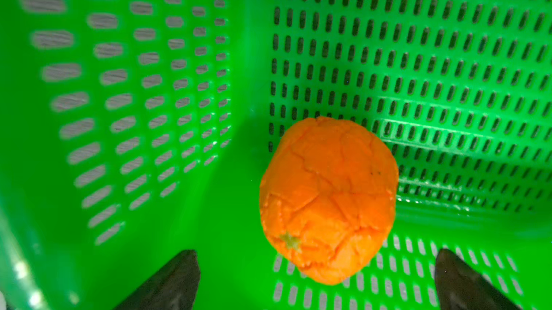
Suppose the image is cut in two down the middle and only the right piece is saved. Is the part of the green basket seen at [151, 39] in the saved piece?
No
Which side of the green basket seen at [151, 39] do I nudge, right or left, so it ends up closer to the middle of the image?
Left
